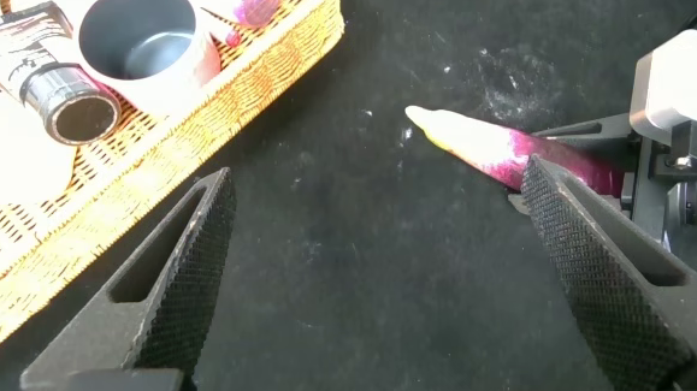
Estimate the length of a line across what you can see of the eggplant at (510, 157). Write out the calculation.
Real span ≈ 3.9 cm
Opposite edges: (504, 183), (518, 131)
Span in the image = sqrt((518 - 504)^2 + (183 - 131)^2) = 54 px
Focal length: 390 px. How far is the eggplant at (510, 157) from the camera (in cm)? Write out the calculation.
Depth = focal length * real span / span in the image = 390 * 3.9 / 54 = 28.2 cm
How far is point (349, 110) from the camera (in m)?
0.319
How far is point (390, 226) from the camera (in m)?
0.293
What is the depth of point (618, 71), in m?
0.325
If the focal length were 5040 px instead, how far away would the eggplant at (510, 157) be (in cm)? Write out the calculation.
Depth = focal length * real span / span in the image = 5040 * 3.9 / 54 = 364.0 cm
